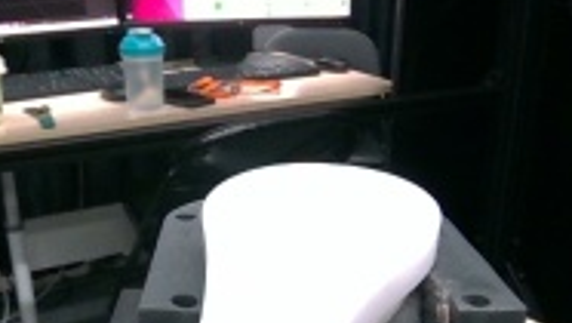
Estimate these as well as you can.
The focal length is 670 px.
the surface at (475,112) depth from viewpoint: 1.59 metres.
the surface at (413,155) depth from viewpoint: 1.58 metres.
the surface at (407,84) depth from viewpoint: 1.49 metres.
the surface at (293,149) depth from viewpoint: 1.44 metres.
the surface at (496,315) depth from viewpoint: 0.08 metres.
